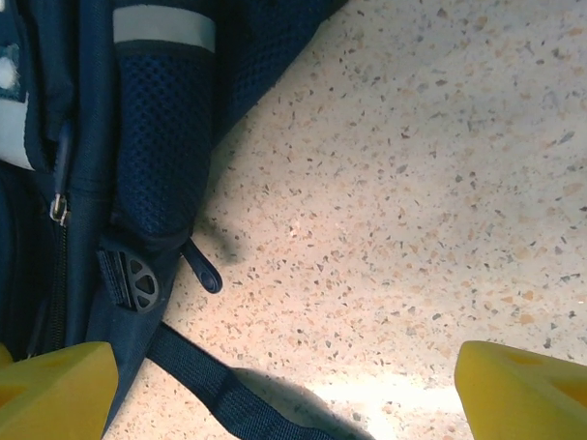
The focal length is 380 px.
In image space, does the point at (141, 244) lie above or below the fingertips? above
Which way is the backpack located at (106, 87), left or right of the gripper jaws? left
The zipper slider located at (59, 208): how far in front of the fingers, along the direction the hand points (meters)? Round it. about 0.09 m
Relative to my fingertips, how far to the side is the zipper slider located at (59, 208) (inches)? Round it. left by 4 in
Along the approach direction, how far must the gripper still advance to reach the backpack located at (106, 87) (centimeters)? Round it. about 8 cm
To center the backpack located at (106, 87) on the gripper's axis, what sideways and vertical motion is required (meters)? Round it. left by 0.07 m, then up by 0.05 m
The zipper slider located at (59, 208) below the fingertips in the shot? no
